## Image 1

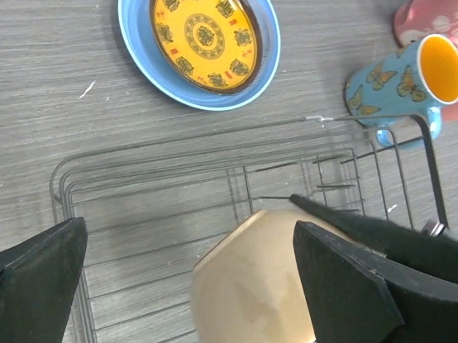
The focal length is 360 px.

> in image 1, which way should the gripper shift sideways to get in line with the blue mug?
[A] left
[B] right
[B] right
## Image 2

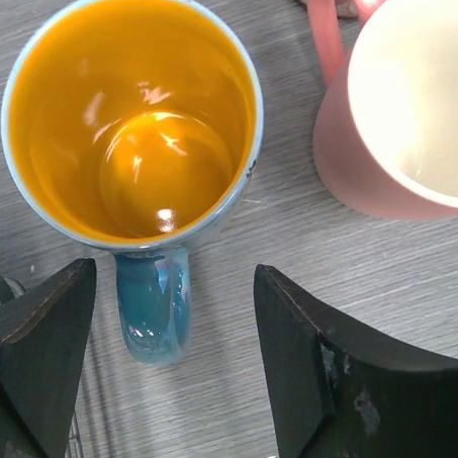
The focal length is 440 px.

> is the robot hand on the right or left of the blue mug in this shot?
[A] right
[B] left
[A] right
